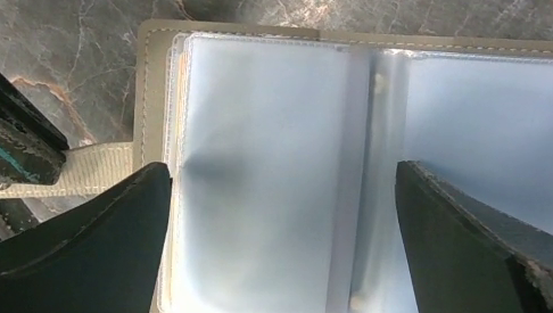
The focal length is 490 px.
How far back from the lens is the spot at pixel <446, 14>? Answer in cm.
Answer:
14.9
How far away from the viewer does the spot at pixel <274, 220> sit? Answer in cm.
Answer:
15.7
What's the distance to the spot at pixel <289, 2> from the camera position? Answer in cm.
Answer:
16.4
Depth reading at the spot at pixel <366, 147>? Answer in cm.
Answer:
15.0
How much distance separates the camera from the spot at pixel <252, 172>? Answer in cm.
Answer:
15.5
